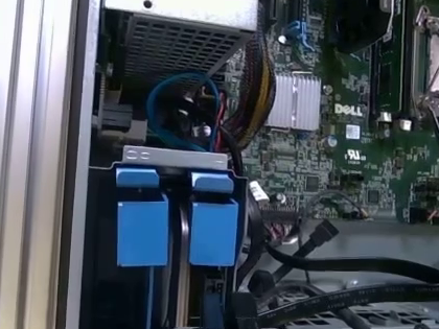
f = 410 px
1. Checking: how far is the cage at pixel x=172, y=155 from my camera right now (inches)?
6.7 in
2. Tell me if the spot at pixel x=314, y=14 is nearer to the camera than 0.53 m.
yes
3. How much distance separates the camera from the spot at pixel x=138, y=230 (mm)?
163 mm
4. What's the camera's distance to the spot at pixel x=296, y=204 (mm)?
335 mm
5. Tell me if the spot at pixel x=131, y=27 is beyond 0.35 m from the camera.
no
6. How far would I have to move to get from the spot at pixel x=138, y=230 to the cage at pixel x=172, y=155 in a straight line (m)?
0.033 m
